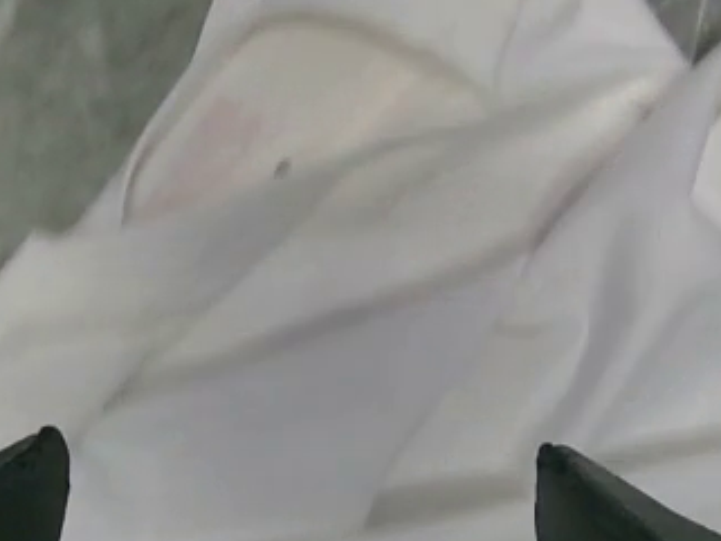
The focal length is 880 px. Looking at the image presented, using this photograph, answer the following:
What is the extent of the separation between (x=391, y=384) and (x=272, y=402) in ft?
0.155

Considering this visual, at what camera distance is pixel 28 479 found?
0.128 m

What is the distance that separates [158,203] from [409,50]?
10.8 centimetres

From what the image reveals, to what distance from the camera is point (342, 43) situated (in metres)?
0.320

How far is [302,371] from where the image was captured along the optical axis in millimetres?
318

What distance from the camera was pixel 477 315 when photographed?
0.346 metres

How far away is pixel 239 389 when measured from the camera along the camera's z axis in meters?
0.309

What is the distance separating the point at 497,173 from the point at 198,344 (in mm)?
132

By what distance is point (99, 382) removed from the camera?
0.960 ft

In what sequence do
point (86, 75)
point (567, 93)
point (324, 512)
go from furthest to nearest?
point (567, 93) → point (324, 512) → point (86, 75)

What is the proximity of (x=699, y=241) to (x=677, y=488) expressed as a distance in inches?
4.31

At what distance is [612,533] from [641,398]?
0.285 metres

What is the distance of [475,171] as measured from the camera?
1.122 feet

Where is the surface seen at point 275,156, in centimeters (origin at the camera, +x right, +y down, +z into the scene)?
(-3.0, -3.9, 31.1)

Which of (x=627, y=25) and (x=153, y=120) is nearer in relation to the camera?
(x=153, y=120)

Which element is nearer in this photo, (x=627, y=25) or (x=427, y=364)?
(x=427, y=364)

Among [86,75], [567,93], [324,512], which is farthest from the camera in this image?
[567,93]

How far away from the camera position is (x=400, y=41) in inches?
12.89

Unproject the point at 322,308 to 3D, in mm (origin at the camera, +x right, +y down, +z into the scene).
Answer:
(-14, 14, 318)

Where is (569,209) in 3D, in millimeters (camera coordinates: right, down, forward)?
(83, -24, 358)

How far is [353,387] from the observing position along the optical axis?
12.85 inches

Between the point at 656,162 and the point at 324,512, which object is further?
the point at 656,162

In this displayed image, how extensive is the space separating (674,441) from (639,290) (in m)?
0.072
